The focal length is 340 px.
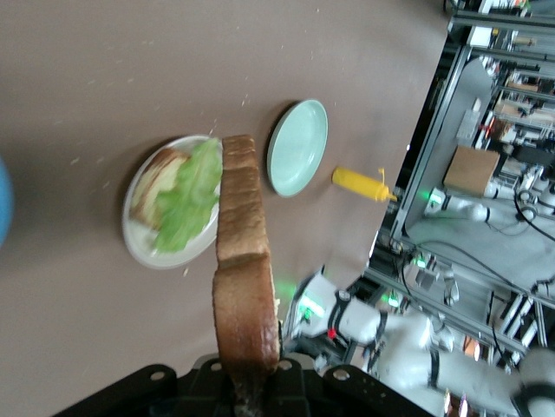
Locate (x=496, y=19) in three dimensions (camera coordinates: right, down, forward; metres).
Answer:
(0.738, -0.657, 1.139)

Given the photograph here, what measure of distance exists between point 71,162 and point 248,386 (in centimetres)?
34.2

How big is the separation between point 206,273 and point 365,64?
0.628 m

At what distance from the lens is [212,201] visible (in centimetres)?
48.4

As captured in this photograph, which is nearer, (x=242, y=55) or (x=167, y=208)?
(x=167, y=208)

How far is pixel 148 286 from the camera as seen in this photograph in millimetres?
516

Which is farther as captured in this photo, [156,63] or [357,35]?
[357,35]

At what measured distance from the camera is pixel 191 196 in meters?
0.449

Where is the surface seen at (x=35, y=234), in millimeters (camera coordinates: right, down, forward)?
(-258, 23, 350)

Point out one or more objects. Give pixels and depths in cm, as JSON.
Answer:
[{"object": "held bread slice", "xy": [243, 269], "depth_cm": 11.1}, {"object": "beige plate", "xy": [139, 248], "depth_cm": 45.3}]

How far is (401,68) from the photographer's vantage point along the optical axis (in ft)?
3.473

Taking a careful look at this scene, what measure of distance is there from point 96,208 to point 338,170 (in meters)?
0.656

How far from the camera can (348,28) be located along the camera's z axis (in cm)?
69.8

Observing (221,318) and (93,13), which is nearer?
(221,318)

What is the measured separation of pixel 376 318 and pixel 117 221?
2.646 ft

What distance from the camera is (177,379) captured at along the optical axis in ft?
0.373

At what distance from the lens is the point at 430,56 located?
1267 millimetres

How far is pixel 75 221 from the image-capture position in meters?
0.380
